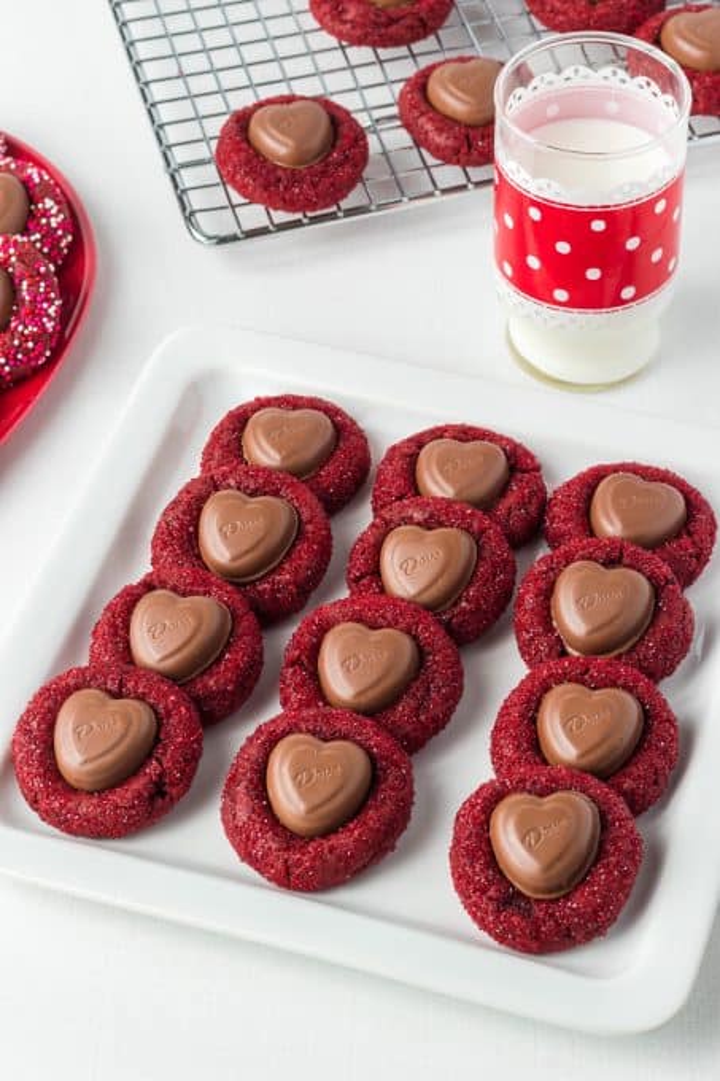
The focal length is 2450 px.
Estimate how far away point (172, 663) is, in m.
0.74
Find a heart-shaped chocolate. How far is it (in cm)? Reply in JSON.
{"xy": [545, 841], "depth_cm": 68.6}
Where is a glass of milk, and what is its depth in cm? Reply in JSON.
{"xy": [588, 202], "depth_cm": 78.9}
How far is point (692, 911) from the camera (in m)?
0.70
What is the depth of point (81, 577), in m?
0.79
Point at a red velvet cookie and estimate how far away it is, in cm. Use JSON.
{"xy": [336, 843], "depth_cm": 70.1}
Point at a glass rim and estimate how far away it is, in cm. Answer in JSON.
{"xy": [593, 40], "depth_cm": 82.6}
